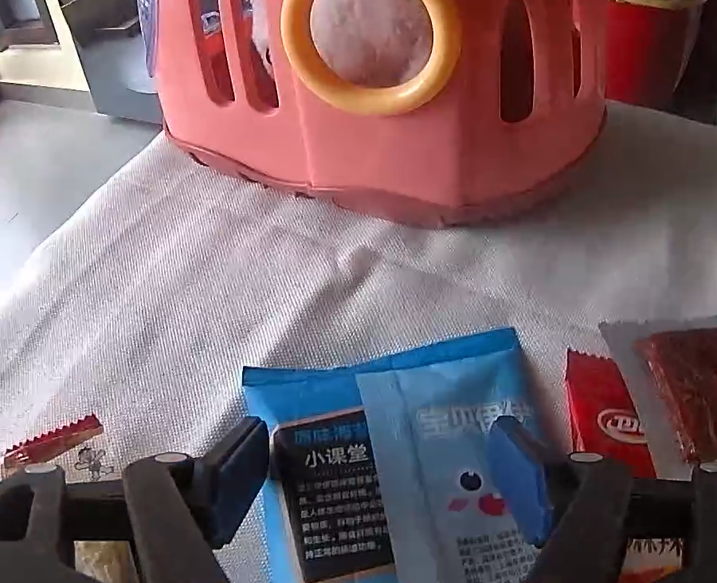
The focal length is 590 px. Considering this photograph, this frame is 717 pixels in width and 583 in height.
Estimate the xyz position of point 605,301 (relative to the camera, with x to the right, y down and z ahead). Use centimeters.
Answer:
(8.9, 0.4, 20.3)

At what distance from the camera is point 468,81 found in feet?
0.583

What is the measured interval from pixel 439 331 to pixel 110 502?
0.453 feet

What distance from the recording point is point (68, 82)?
154.4cm

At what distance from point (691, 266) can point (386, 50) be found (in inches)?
5.63

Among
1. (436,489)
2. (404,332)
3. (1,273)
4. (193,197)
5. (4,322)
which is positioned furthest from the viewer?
(1,273)

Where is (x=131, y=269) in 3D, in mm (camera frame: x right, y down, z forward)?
(-97, -9, 241)

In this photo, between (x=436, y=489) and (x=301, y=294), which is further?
(x=301, y=294)

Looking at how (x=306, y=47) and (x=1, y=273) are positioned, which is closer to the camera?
(x=306, y=47)

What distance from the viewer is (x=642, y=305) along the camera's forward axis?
7.85 inches

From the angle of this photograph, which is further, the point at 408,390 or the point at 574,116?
the point at 574,116

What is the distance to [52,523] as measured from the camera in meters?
0.070

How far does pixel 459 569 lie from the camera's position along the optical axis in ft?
0.446

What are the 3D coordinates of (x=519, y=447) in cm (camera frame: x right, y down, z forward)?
(3.1, 3.0, 11.1)

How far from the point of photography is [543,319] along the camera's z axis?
0.201 metres

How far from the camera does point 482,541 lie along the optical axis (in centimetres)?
14.0

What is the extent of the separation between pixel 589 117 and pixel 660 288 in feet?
0.240

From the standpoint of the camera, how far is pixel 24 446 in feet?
0.546

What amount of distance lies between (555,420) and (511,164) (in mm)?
91

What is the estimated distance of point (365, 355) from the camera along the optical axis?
0.653 ft

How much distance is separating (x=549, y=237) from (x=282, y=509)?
145 mm

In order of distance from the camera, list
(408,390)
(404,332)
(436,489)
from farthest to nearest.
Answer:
(404,332) > (408,390) > (436,489)

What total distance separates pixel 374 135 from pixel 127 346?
12.0 centimetres
